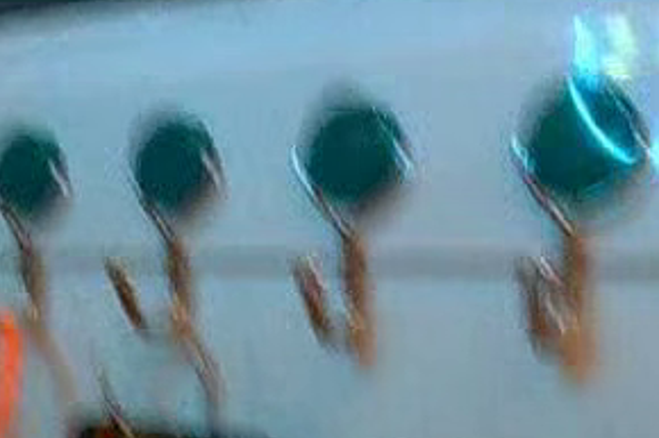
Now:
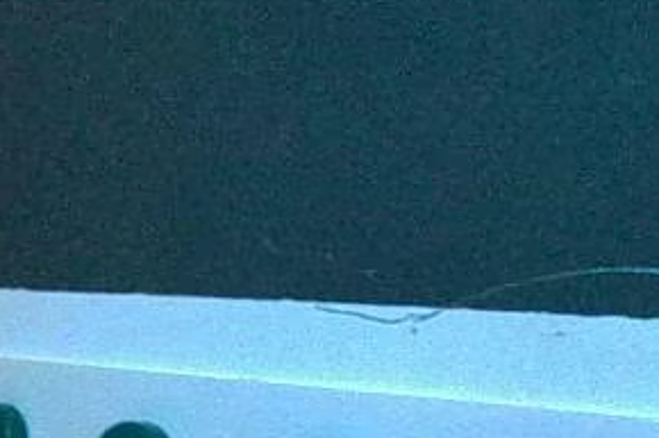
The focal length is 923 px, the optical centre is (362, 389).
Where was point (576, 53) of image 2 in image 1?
out of view
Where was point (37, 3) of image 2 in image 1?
out of view
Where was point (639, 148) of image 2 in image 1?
out of view
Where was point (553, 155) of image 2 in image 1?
out of view
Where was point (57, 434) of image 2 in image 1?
out of view
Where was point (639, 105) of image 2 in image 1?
out of view
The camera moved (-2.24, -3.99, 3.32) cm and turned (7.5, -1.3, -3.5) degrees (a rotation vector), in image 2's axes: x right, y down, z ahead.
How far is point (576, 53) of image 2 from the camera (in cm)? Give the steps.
In image 1: out of view, so can't triangulate
Depth by eye ≈ 14.7 cm
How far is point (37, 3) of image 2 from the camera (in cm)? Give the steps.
In image 1: out of view, so can't triangulate
Depth by eye ≈ 21.3 cm
